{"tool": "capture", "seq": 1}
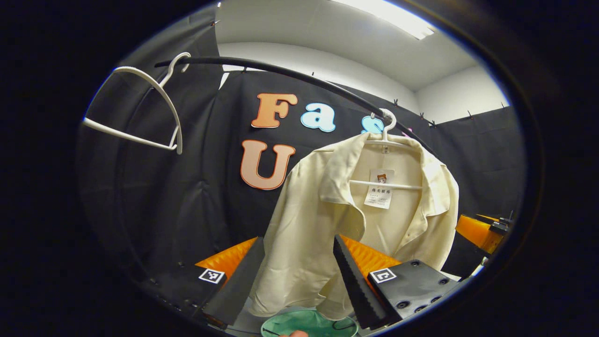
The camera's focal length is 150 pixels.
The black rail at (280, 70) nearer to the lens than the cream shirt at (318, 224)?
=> Yes
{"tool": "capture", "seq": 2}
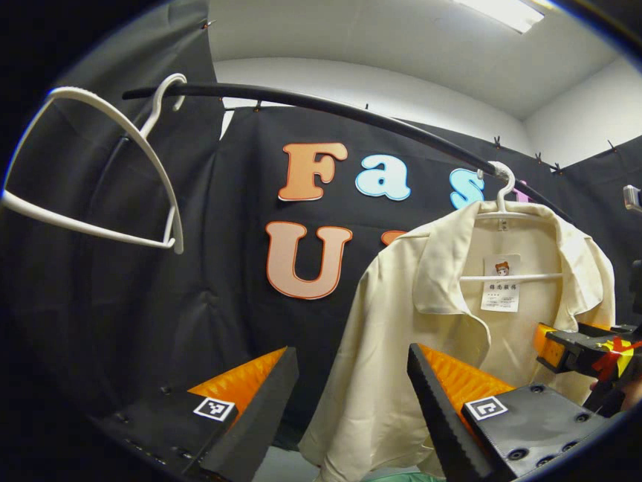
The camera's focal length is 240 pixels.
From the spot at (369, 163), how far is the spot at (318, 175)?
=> 22.7cm
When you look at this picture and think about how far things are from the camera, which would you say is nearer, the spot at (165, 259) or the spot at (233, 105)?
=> The spot at (165, 259)
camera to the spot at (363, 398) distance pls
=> 24.2cm
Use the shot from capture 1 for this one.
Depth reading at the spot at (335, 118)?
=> 93.3cm
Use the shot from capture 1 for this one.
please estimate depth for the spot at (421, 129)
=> 90.9cm
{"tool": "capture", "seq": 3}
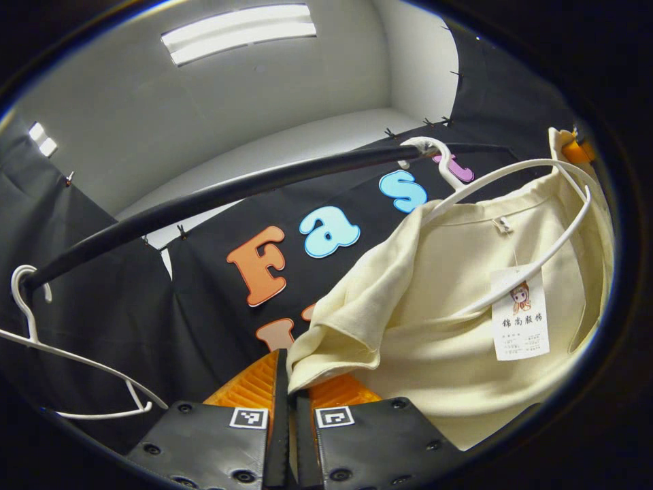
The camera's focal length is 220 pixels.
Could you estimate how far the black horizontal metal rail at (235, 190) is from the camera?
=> 15.3cm
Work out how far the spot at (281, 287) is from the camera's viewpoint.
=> 80.3cm
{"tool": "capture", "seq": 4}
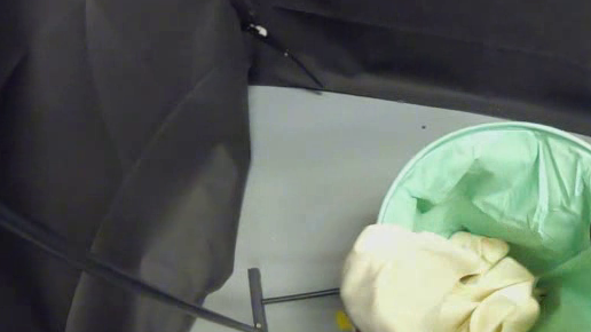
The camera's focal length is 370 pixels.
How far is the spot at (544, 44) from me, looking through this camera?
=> 69.0cm
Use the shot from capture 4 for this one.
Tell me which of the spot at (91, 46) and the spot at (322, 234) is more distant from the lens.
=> The spot at (322, 234)
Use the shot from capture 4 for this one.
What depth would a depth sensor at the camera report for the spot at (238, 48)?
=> 87.8cm
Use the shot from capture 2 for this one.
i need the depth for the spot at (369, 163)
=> 94.8cm
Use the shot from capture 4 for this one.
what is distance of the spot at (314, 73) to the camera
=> 105.9cm
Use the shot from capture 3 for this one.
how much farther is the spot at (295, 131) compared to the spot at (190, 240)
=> 85.3cm
